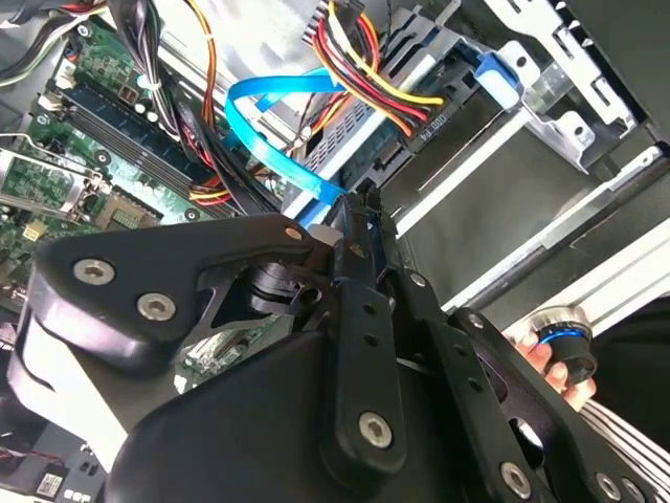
[INFO] depth reading for point (120, 302): 67 millimeters
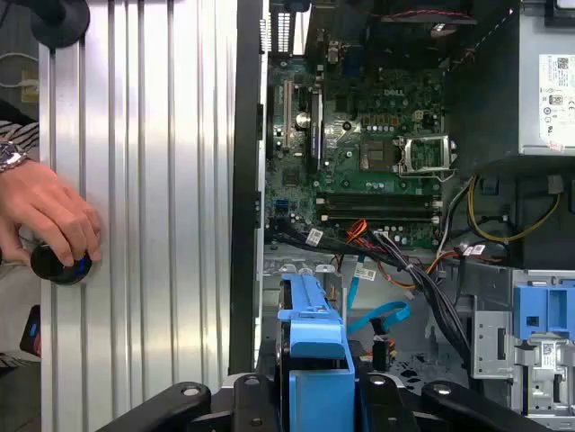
[INFO] depth reading for point (348, 414): 109 millimeters
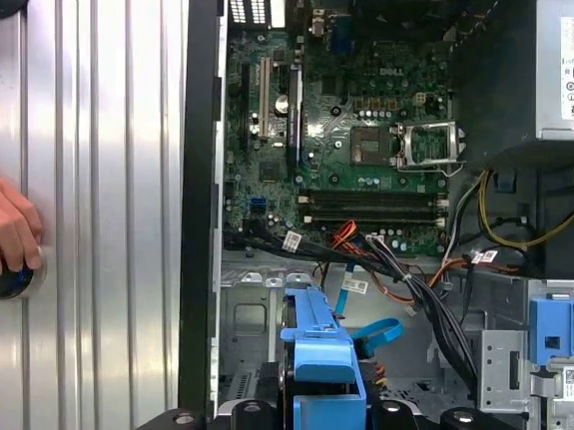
[INFO] depth reading for point (205, 208): 274 millimeters
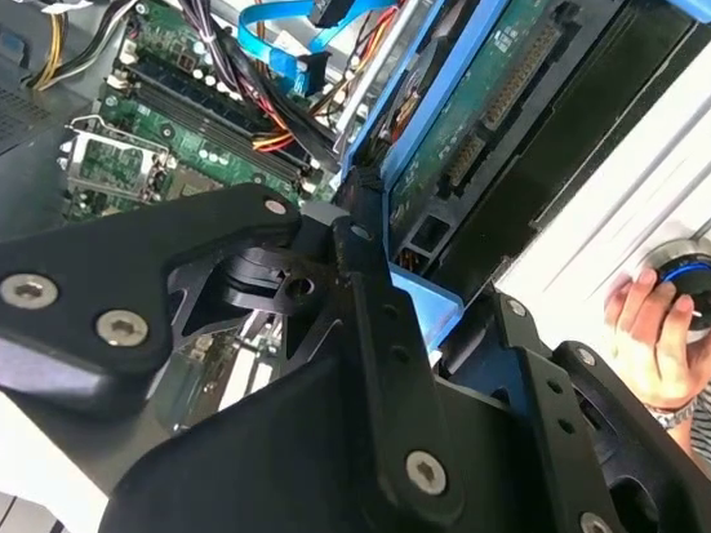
[INFO] depth reading for point (407, 408): 71 millimeters
